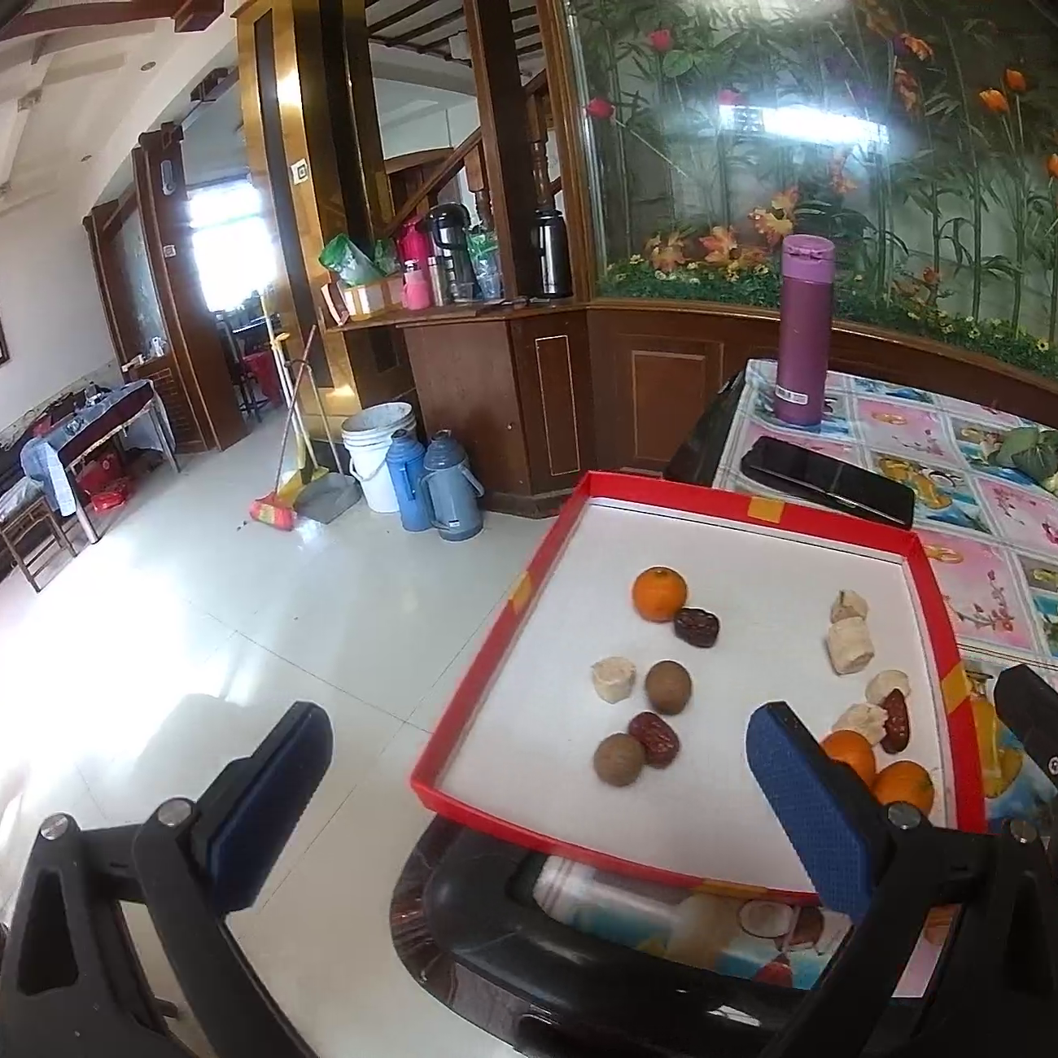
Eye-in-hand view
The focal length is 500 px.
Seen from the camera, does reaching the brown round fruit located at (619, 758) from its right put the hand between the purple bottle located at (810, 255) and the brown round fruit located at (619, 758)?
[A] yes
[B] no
A
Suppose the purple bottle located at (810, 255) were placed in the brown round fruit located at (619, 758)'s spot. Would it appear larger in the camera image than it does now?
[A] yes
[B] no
A
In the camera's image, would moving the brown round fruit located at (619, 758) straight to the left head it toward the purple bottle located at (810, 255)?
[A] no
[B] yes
A
